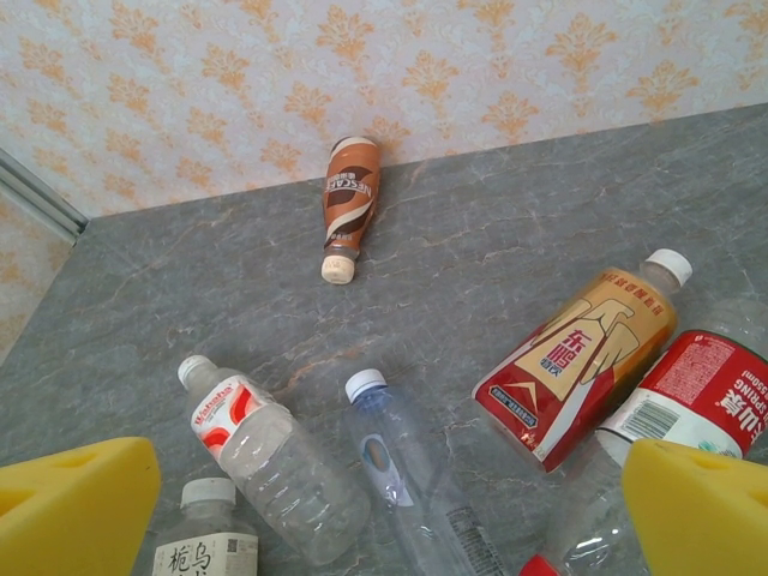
Estimate depth: the cap located at <369, 378>.
=> Somewhere near 372 mm.
The red-and-white label located at <233, 401> sits on which side of the fingers, left or right?
=> From what I can see, left.
Along the gripper's pointing direction, would the red-and-white label located at <233, 401> lie beyond a 160 mm advance? Reply YES or NO.
=> YES
Which side of the fingers is the cap located at <369, 378> on, and how far over?
=> 16 mm to the left, roughly.
